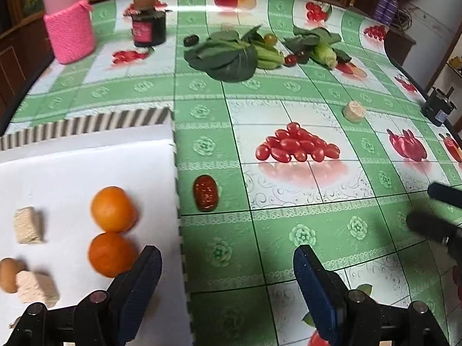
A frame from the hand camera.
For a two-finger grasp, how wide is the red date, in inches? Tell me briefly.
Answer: The width across the red date works out to 0.8 in.
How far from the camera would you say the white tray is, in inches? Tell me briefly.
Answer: The range from the camera to the white tray is 7.3 in.
